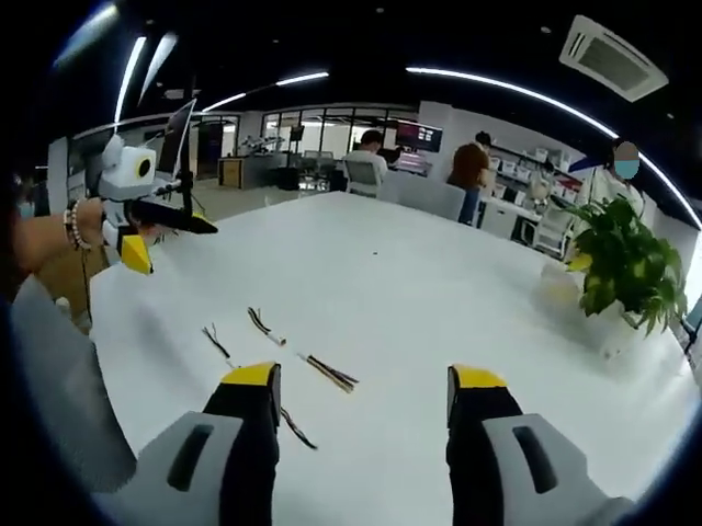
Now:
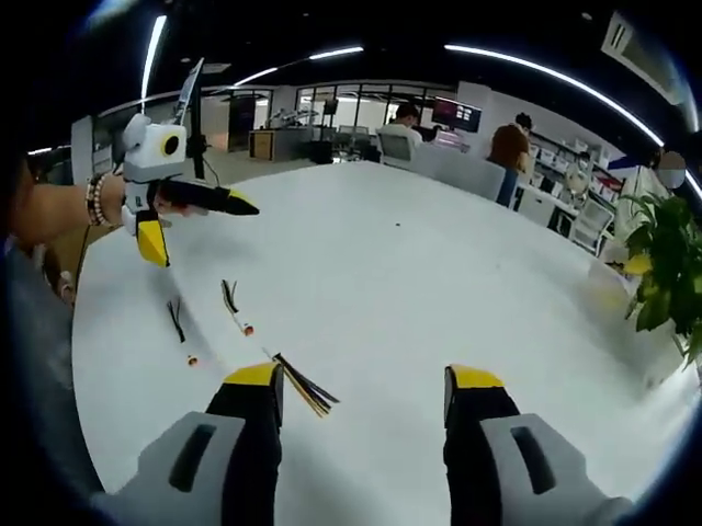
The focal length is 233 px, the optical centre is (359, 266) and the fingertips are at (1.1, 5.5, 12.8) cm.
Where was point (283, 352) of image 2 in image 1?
[312, 355]
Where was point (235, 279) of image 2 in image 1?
[257, 306]
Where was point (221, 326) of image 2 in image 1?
[256, 344]
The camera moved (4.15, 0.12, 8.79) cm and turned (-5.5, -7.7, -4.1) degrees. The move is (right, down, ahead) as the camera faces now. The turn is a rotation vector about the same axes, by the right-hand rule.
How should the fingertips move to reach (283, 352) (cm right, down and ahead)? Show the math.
In image 1: (312, 355)
Lens distortion: small
With the camera's turn undone = (312, 355) rotated by (5.5, 7.7, 4.1) degrees = (340, 327)
Shift in x = 340 - 283 = 57 px
Pixels from centre = 340 - 359 = -19 px
Depth = (focal length × move right - pixels from centre × move ahead) / shift = (233 × 4.15 - (-19) × 8.79) / 57 = (966.95 - (-167.01)) / 57 = 1133.96 / 57 = 19.9 cm
Right of the camera ≈ -7.0 cm
Down from the camera ≈ 8.1 cm
Offset = (right, down, depth) - fingertips = (-7.0, 8.1, 19.9) - (1.1, 5.5, 12.8) = (-8.1, 2.6, 7.1) cm
Between the fingers? no
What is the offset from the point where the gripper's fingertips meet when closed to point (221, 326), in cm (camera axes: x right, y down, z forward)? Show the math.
In image 1: (256, 344)
Lens distortion: too large to triangulate
Depth ≈ 20.1 cm
Right of the camera ≈ -14.1 cm
Down from the camera ≈ 6.1 cm
Offset = (right, down, depth) - fingertips = (-14.1, 6.1, 20.1) - (1.1, 5.5, 12.8) = (-15.2, 0.6, 7.3) cm
Between the fingers? no
